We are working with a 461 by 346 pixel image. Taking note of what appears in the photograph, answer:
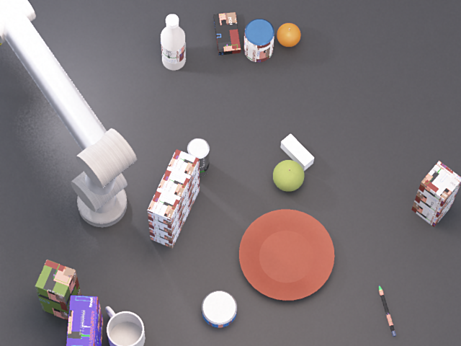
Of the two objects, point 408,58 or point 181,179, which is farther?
point 408,58

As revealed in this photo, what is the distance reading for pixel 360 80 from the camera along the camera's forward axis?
13.959ft

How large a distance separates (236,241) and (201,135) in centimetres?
29.2

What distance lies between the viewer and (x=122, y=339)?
4.004 m

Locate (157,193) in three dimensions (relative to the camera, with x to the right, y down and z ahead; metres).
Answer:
(-0.171, 0.048, 3.909)

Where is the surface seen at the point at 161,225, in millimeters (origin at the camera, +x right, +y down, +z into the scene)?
(-163, 125, 3961)

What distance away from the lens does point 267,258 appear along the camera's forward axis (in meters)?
4.081

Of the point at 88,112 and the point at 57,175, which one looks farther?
the point at 57,175

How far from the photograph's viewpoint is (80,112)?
375.0cm

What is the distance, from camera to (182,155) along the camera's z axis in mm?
3944

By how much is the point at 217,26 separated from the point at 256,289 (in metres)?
0.705

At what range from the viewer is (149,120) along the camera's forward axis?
4208mm

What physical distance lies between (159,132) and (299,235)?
44.0 centimetres

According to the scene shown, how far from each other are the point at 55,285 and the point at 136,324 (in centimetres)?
27.3

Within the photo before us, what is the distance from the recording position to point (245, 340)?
4012mm

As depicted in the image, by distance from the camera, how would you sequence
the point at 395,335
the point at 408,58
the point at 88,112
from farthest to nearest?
the point at 408,58 → the point at 395,335 → the point at 88,112

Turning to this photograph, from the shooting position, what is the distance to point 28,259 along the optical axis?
4075 millimetres

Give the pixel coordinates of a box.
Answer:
(57, 288)
